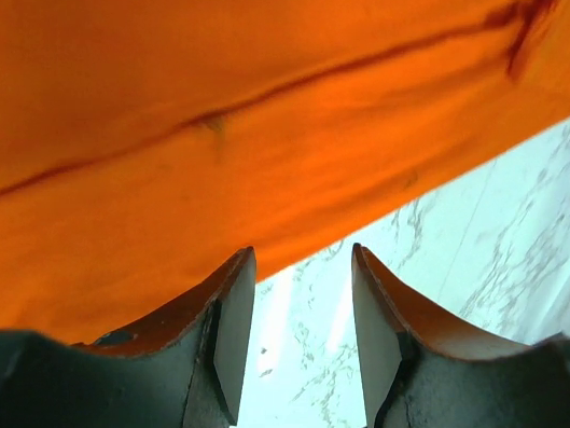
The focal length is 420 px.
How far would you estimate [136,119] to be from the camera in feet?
0.535

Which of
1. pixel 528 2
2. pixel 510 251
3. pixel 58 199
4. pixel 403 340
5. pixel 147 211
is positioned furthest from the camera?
pixel 510 251

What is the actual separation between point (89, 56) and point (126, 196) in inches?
2.24

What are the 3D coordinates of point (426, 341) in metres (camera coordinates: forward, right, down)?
(0.067, 0.023, 0.020)

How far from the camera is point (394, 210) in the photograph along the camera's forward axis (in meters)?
0.271

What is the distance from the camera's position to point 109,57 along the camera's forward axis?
148mm

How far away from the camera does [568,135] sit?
34.5cm

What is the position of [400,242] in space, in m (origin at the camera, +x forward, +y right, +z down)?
(0.301, 0.083, 0.020)

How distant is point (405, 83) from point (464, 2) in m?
0.051

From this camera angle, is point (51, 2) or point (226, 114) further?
point (226, 114)

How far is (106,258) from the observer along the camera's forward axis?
18.8cm

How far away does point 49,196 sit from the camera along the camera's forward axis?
0.162m

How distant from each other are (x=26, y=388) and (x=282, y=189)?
7.34 inches

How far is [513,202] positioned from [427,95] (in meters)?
0.178

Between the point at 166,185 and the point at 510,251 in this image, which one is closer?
the point at 166,185

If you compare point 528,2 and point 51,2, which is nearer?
point 51,2

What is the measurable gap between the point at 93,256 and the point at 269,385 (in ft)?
0.596

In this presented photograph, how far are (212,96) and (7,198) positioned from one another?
0.277 ft

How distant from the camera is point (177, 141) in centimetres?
17.6

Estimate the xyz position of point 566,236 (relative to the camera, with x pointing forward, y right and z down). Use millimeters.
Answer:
(455, 315, 26)

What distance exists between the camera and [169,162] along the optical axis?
17.9 centimetres

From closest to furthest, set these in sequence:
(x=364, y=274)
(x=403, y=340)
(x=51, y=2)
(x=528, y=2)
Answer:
(x=403, y=340)
(x=364, y=274)
(x=51, y=2)
(x=528, y=2)

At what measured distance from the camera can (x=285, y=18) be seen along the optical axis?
0.172 meters
